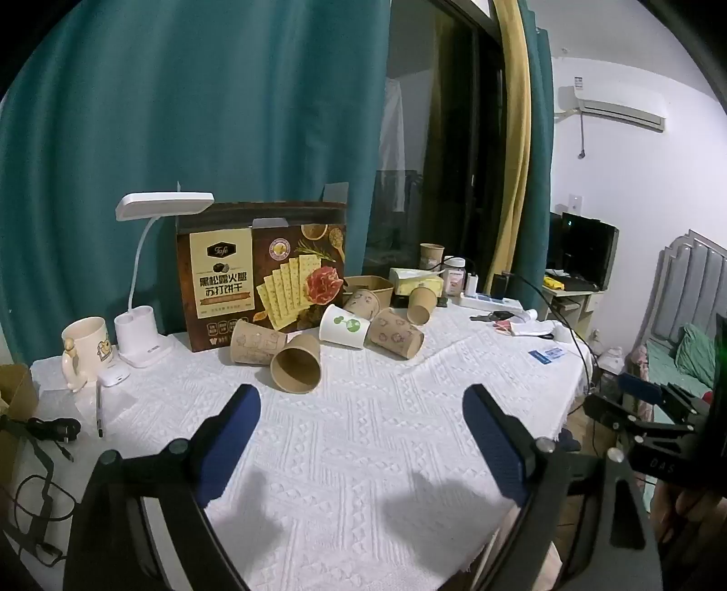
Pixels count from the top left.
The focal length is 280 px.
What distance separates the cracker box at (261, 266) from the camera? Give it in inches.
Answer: approx. 18.6 inches
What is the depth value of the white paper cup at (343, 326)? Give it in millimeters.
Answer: approx. 497 millimeters
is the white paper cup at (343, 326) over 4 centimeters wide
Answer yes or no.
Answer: yes
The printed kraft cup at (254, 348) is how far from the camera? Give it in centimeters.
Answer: approx. 41.1 centimeters
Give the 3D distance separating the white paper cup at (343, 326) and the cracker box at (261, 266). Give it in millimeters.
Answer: approx. 183 millimeters
